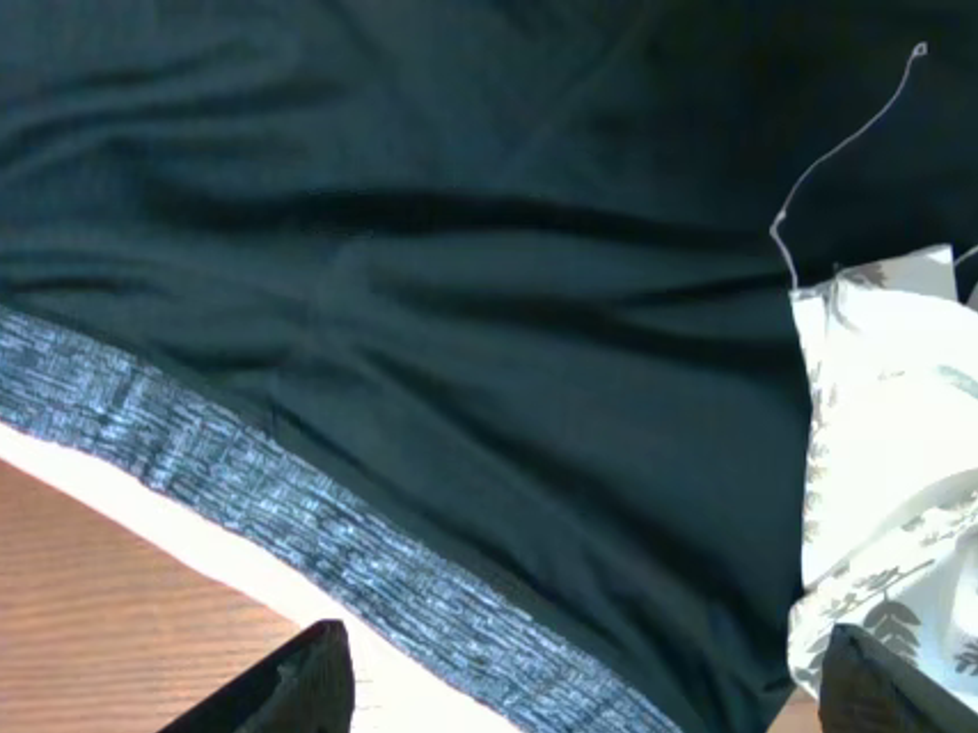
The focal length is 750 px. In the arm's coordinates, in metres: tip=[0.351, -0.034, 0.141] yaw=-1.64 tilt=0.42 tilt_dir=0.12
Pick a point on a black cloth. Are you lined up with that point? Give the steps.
Black cloth: pixel (401, 209)
Spot straight below the gripper: (626, 507)
Gap right in the picture ≈ -0.075 m
Gap up in the picture ≈ 0.098 m
Picture right, in the arm's axes = (cos(yaw), sin(yaw)) = (cos(-1.64), sin(-1.64)) = (-0.069, -0.998)
Picture up, in the arm's axes = (-sin(yaw), cos(yaw)) = (0.998, -0.069)
Move = gap right × picture right + gap up × picture up = -0.075 × (-0.069, -0.998) + 0.098 × (0.998, -0.069) = (0.103, 0.068) m
New position = tip + move = (0.351, -0.034) + (0.103, 0.068) = (0.454, 0.034) m
Distance to move = √(0.103² + 0.068²) = 0.123 m
Lined up (within 0.02 m)? 0.123 ≥ 0.02, so no
